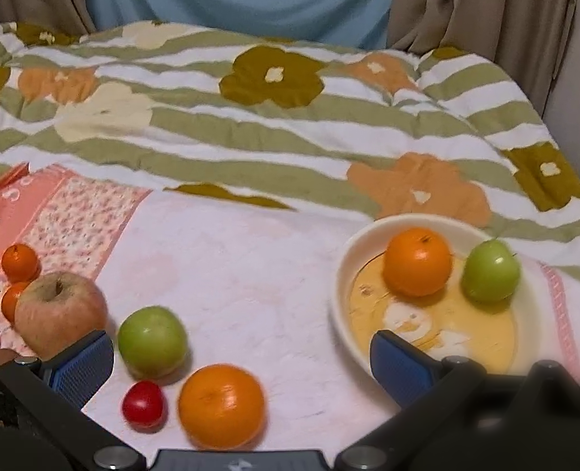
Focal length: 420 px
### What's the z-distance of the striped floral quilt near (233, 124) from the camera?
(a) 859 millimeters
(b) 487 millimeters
(a)

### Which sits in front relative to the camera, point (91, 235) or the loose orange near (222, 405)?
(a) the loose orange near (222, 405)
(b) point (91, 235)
(a)

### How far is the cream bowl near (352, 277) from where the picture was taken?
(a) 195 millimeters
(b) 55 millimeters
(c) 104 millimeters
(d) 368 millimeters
(d)

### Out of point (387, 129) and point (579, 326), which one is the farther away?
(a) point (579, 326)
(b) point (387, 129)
(b)

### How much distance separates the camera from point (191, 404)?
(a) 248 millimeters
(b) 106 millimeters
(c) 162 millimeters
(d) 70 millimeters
(a)

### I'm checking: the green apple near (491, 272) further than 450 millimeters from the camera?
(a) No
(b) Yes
(a)

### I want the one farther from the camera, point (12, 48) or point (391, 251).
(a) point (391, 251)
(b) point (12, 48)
(b)

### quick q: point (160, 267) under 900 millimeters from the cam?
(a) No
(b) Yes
(b)

